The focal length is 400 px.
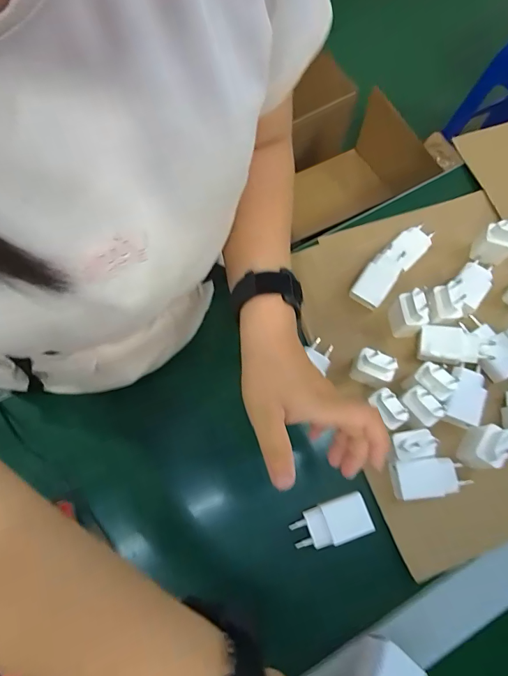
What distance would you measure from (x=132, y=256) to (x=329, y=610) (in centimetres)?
40.1

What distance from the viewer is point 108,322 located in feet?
0.788

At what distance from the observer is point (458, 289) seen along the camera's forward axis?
1.443ft

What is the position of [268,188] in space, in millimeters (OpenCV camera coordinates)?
(12, -127, 336)

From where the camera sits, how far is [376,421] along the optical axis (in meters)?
0.277

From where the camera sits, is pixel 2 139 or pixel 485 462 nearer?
pixel 2 139

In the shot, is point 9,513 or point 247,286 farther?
point 247,286

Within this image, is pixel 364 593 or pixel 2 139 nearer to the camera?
pixel 2 139

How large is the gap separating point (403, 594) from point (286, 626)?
0.408ft

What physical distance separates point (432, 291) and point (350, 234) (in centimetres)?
13.8

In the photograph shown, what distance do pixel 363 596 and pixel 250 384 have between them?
27.7cm

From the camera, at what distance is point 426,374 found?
422mm

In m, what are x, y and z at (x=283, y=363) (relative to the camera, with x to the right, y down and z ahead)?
(0.022, 0.018, 0.290)

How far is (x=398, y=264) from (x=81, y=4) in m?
0.416

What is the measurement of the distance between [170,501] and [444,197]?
552 millimetres

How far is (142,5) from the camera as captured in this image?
0.158 meters

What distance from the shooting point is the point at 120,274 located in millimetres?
221

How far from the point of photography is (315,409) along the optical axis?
0.276 meters

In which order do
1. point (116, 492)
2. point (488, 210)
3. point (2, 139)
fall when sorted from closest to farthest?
point (2, 139) < point (116, 492) < point (488, 210)

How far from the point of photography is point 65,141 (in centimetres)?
16.8

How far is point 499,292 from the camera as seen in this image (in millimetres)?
506

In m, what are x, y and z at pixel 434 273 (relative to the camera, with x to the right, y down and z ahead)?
(0.231, -0.083, 0.509)

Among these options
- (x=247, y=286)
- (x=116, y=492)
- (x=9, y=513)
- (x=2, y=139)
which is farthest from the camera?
(x=116, y=492)
